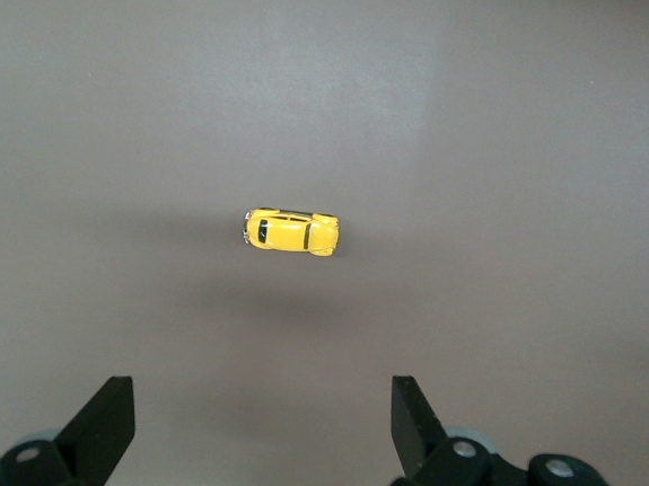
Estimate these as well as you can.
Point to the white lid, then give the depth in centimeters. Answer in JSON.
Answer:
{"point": null, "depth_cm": null}
